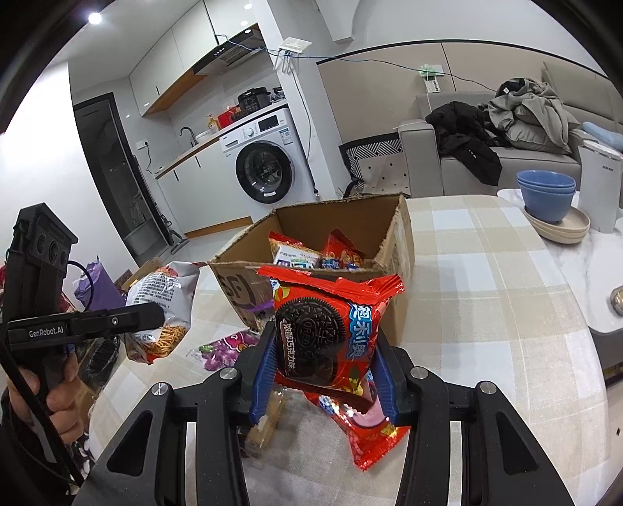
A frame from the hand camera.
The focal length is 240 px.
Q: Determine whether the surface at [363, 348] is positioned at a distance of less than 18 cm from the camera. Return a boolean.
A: true
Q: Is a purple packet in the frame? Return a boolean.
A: true
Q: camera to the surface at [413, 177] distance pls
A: Depth: 133.7 cm.
